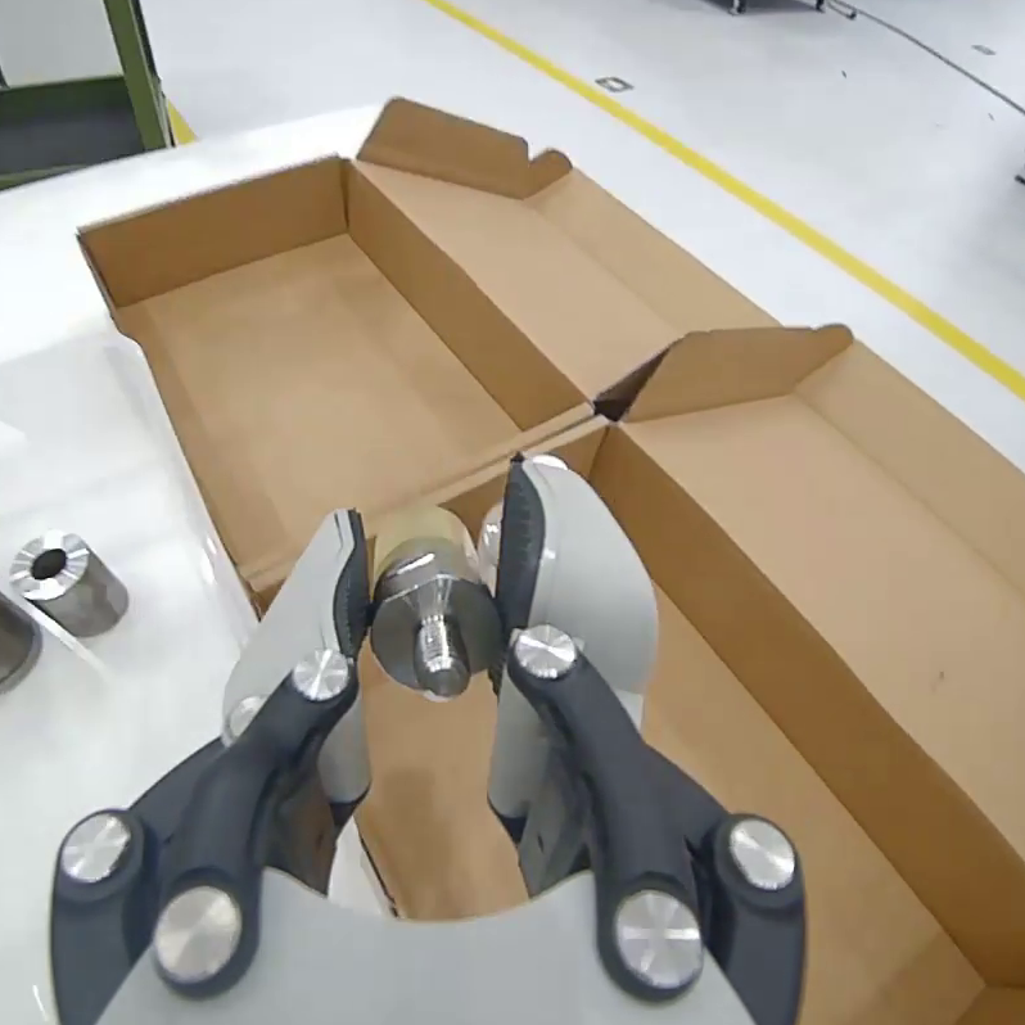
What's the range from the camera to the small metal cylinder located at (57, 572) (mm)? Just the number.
312
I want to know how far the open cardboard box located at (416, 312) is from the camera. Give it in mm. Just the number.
478
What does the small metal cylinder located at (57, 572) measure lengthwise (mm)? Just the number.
59
